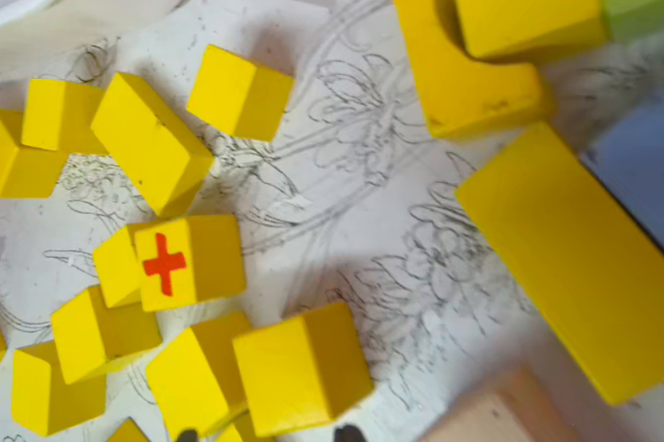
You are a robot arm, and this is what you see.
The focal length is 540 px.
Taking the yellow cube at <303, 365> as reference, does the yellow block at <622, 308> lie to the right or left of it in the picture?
right
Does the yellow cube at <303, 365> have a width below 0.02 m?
No
